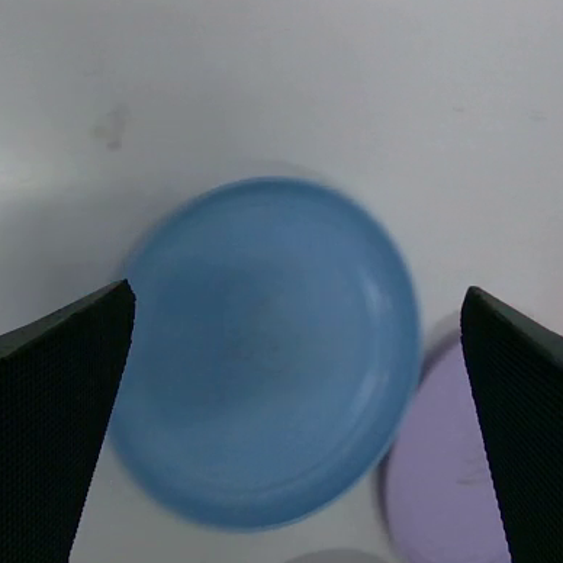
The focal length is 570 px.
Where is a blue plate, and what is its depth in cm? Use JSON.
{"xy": [269, 353], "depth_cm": 34.2}
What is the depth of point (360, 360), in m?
0.37
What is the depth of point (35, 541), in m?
0.10
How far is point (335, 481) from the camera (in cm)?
34.6
